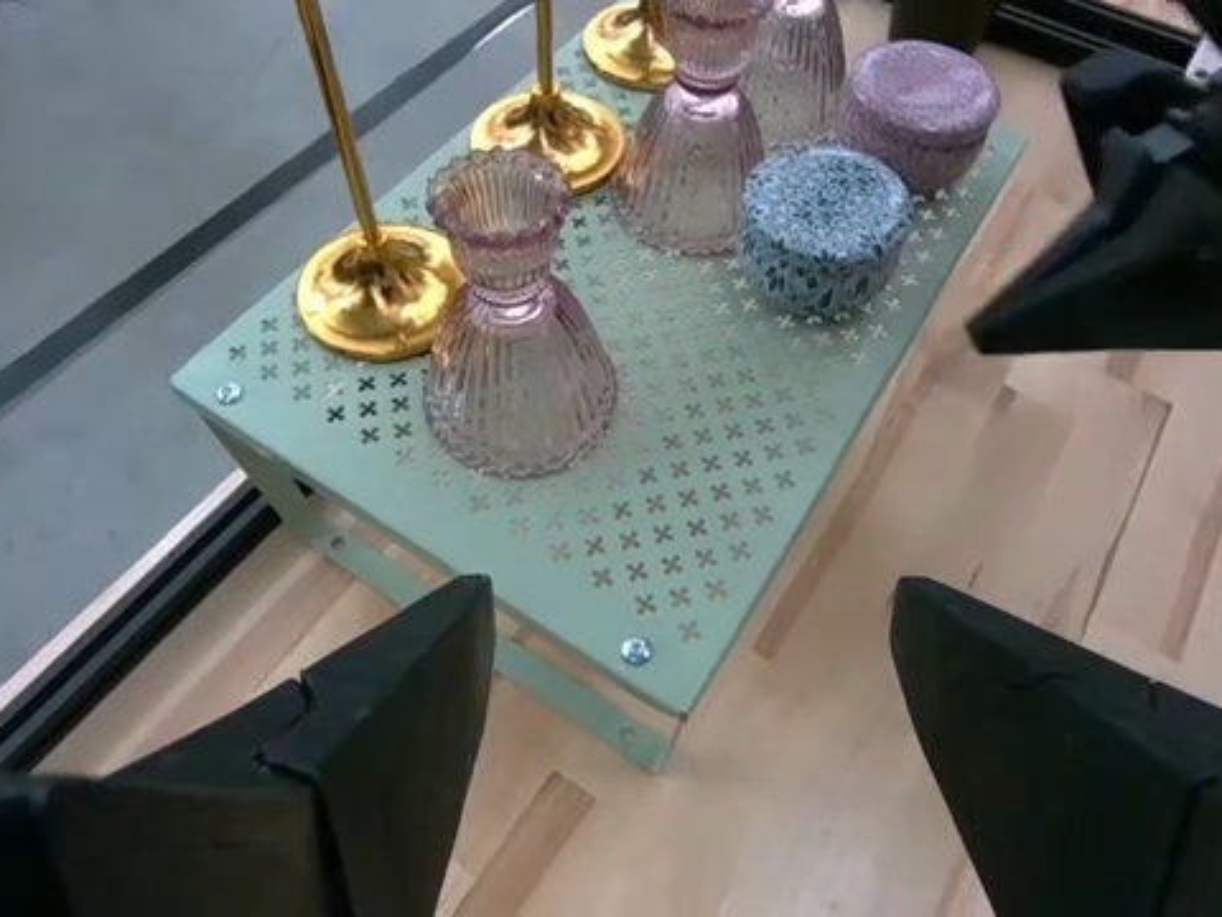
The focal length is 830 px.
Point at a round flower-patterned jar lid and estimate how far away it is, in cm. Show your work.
Position in the image: (925, 87)
Edge pixels: (856, 69), (993, 114)
Span in the image = sqrt((993 - 856)**2 + (114 - 69)**2) = 144 px
Actual span ~ 5.8 cm
Depth = focal length * actual span / span in the image = 830 * 5.8 / 144 = 33.4 cm
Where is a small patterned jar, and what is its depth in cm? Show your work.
Position in the image: (828, 199)
Edge pixels: (813, 316), (836, 147)
Span in the image = sqrt((836 - 813)**2 + (316 - 147)**2) = 171 px
Actual span ~ 6.5 cm
Depth = focal length * actual span / span in the image = 830 * 6.5 / 171 = 31.5 cm
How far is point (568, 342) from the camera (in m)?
0.260
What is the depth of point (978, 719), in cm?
8.6
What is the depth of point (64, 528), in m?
1.302
